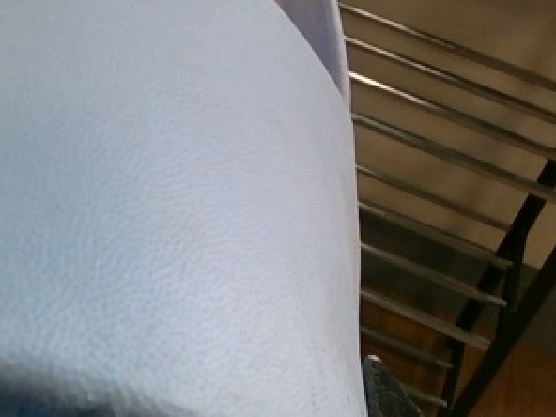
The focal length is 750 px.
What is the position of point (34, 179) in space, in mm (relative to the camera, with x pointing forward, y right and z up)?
(63, -20, 2)

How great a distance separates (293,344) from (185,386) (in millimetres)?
14

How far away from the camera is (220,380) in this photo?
6.1 cm

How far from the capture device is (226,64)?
8.7 cm

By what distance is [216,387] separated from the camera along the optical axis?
6.1cm

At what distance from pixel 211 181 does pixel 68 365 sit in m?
0.02

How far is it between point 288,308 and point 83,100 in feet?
0.09

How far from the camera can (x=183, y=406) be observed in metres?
0.06

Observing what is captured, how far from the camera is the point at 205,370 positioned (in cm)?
6.1

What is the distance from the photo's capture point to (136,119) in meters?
0.07

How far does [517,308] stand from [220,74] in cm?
45.2

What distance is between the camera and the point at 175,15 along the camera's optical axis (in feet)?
0.29

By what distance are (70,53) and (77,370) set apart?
0.03m

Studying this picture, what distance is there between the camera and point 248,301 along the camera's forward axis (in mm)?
67

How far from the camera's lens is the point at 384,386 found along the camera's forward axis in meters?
0.09

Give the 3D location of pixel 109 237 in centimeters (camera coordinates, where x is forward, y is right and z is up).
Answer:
(6.2, -1.4, -0.2)

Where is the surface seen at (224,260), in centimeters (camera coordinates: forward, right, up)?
(6.7, -0.5, -0.5)
